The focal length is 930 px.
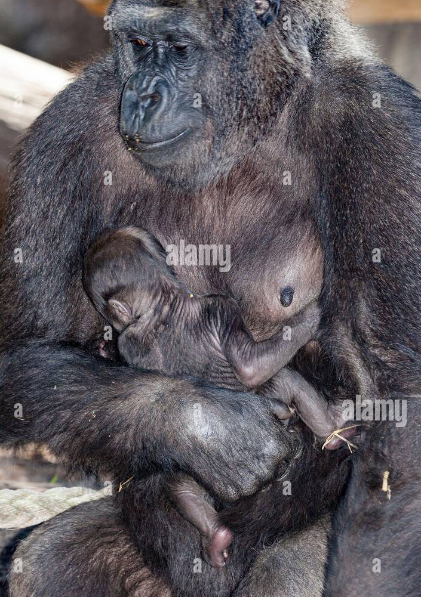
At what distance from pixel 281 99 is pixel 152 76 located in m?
0.49

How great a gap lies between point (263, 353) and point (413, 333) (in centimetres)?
59

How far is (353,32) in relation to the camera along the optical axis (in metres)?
3.69

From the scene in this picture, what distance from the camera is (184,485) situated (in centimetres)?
349

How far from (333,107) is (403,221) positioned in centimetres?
52

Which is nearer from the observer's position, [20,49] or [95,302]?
[95,302]

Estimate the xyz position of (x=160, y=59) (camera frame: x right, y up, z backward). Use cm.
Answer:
(-18, 88, -341)

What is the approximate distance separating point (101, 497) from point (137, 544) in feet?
1.58

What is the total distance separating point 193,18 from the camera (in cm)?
335

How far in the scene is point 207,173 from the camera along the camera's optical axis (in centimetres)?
356

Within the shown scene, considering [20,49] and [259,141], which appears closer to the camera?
[259,141]

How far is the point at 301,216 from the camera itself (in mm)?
3512

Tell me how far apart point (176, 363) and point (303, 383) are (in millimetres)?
513

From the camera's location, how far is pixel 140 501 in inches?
145

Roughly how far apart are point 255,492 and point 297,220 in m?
1.04

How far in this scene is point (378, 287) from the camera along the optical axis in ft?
10.4

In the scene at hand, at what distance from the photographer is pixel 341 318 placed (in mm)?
3323

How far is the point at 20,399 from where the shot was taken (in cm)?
366

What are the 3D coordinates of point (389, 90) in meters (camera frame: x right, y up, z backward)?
(0.65, 0.75, -3.36)

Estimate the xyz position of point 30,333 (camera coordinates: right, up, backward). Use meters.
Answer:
(-0.74, -0.14, -3.80)
